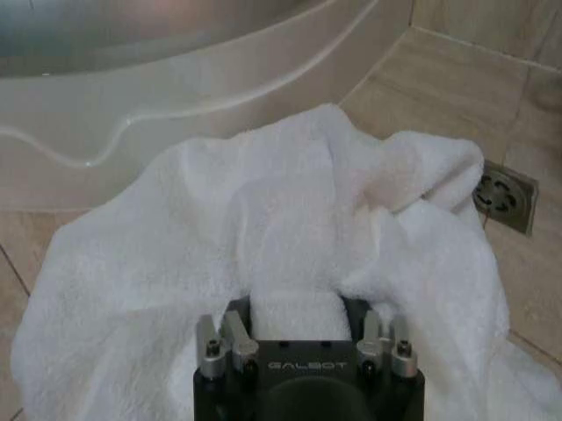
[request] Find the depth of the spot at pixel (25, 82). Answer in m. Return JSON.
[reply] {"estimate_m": 0.262}
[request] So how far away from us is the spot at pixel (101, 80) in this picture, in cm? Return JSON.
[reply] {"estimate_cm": 27.2}
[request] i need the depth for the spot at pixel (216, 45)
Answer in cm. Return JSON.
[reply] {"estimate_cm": 29.8}
